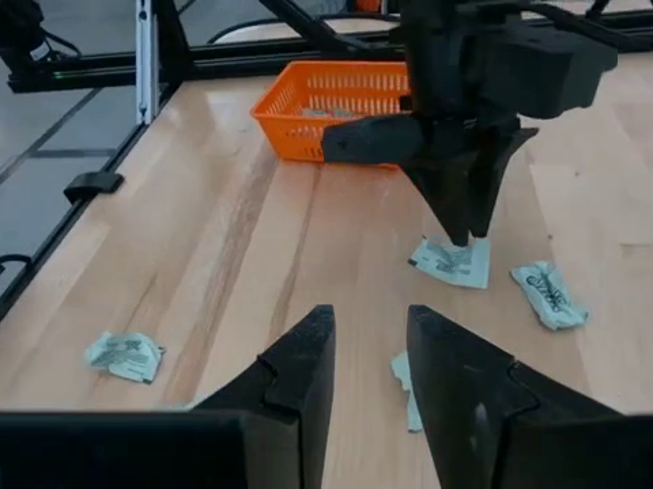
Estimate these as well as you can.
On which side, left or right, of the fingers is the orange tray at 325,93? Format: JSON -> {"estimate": "left"}
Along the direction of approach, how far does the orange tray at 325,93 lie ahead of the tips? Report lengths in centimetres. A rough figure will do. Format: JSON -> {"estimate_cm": 41}
